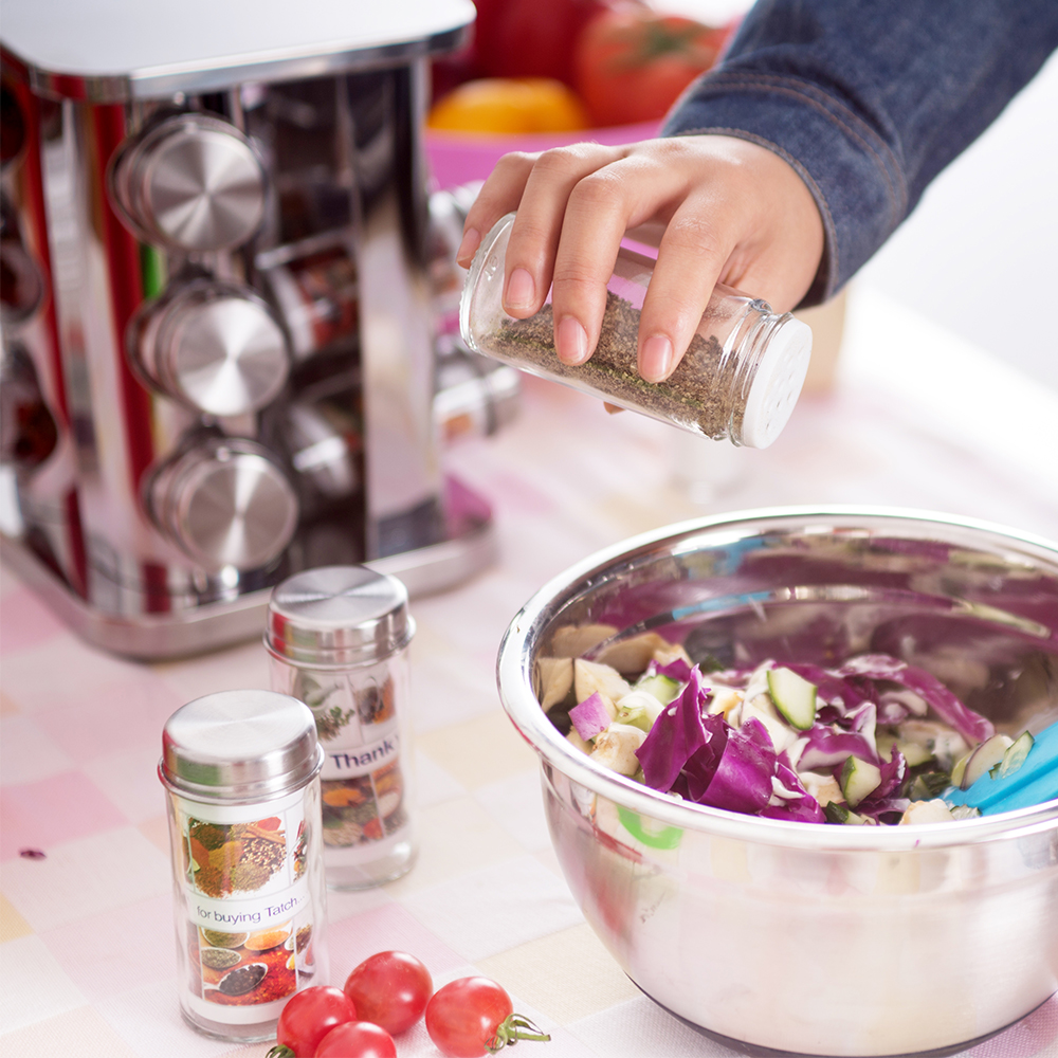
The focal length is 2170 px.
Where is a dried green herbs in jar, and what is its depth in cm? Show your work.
Pixel: (704, 382)
Endpoints: (462, 299), (799, 391)
Size in the image = √((799 − 462)² + (391 − 299)²) = 349 px
Physical size ≈ 9.7 cm
Distance from the camera = focal length × physical size / size in the image = 2170 × 9.7 / 349 = 60.3 cm
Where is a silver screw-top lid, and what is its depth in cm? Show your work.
Pixel: (240, 747)
Endpoints: (162, 753), (316, 741)
Size in the image = √((316 − 162)² + (753 − 741)²) = 154 px
Physical size ≈ 4.2 cm
Distance from the camera = focal length × physical size / size in the image = 2170 × 4.2 / 154 = 59.2 cm
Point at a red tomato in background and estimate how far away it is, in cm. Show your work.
Pixel: (640, 62)
Endpoints: (576, 88), (728, 29)
Size in the image = √((728 − 576)² + (88 − 29)²) = 163 px
Physical size ≈ 7.9 cm
Distance from the camera = focal length × physical size / size in the image = 2170 × 7.9 / 163 = 105.2 cm
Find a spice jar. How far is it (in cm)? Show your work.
Pixel: (243, 859)
Endpoints: (243, 691), (247, 1040)
Size in the image = √((247 − 243)² + (1040 − 691)²) = 349 px
Physical size ≈ 9.6 cm
Distance from the camera = focal length × physical size / size in the image = 2170 × 9.6 / 349 = 59.7 cm
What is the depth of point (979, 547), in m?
0.669
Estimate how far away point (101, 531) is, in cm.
80.5
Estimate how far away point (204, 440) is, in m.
0.792
